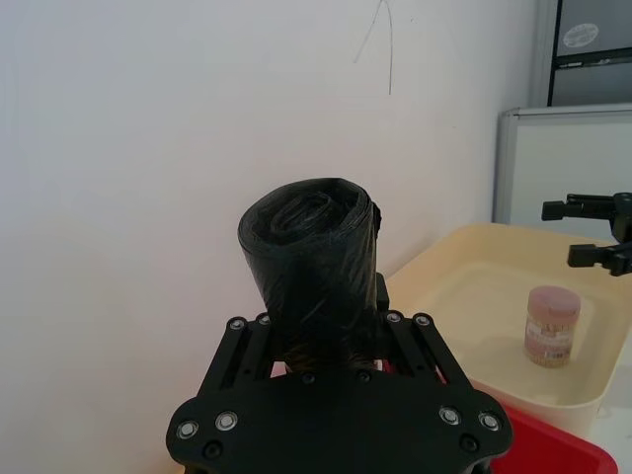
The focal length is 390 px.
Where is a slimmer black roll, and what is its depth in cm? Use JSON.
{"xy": [294, 267], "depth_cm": 11.9}
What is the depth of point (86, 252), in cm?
24.3
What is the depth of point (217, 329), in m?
0.335
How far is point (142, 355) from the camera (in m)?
0.285
